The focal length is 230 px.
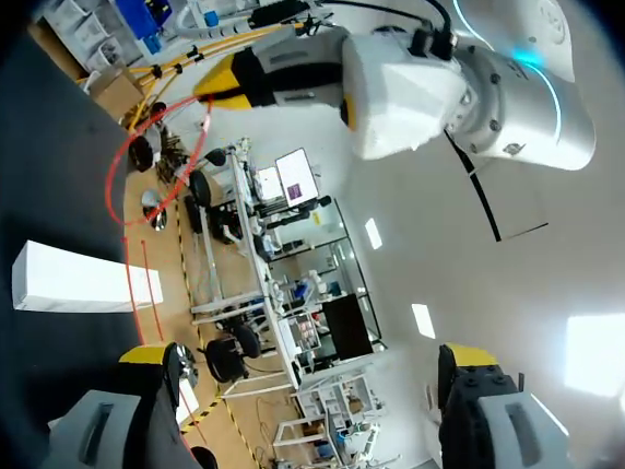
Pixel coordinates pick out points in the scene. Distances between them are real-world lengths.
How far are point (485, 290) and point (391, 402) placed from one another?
3665 millimetres

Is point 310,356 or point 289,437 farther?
point 289,437

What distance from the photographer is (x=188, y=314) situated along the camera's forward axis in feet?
5.627

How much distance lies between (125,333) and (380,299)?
560.6cm

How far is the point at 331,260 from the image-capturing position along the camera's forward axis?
5513mm

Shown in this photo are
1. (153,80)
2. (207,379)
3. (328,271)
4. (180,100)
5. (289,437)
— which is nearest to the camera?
(153,80)

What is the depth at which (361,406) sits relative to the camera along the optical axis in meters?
3.500

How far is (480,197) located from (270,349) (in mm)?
2465

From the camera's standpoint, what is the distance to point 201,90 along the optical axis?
14.1 cm

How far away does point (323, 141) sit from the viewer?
3.691 metres

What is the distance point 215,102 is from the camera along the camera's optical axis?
0.514 feet

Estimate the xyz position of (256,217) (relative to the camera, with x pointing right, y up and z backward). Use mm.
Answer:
(-493, 156, -1986)

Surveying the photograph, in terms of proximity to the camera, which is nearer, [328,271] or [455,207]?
[455,207]

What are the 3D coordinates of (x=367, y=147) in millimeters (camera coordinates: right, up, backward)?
(31, 50, -122)

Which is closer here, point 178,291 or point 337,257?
point 178,291

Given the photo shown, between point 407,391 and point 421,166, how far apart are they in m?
4.457

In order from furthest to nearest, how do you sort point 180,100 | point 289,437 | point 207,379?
point 289,437, point 180,100, point 207,379

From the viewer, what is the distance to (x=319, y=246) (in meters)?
5.575

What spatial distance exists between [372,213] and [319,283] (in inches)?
85.46

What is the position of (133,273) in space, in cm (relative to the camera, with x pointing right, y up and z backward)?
(-29.4, -6.0, -29.1)

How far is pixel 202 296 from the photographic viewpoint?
82.53 inches

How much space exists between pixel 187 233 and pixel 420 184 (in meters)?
2.668

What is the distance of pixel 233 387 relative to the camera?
5.949 ft
